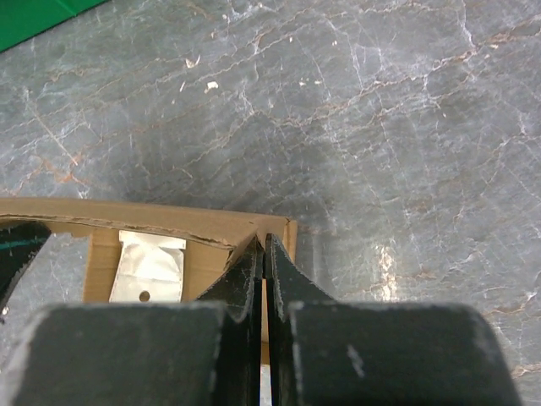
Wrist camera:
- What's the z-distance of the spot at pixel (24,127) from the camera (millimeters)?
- 266 mm
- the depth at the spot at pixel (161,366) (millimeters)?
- 30 mm
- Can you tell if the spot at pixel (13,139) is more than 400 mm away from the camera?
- No
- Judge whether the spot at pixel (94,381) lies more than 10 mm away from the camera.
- Yes
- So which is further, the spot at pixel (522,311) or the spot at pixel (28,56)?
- The spot at pixel (28,56)
